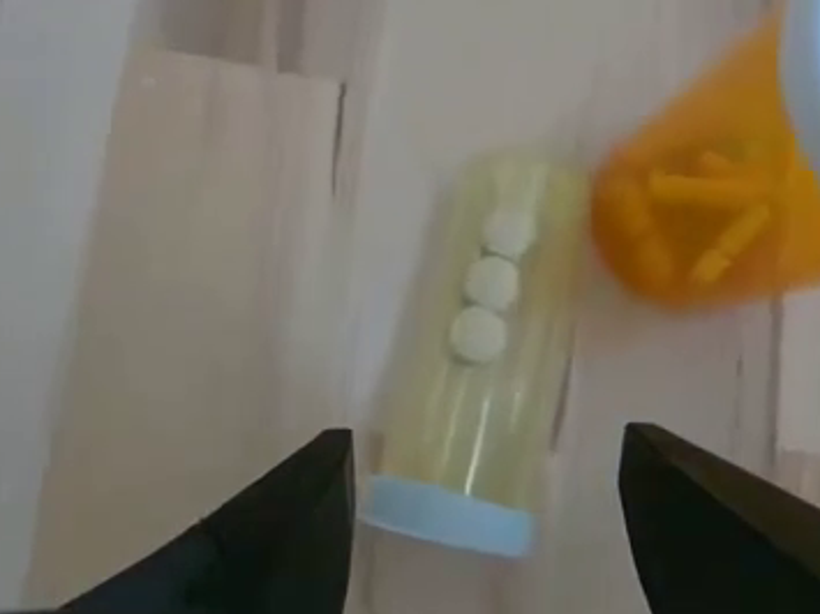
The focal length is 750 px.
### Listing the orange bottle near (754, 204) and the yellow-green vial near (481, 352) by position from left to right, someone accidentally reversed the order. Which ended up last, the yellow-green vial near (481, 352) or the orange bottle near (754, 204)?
The yellow-green vial

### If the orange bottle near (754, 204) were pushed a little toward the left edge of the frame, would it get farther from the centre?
No

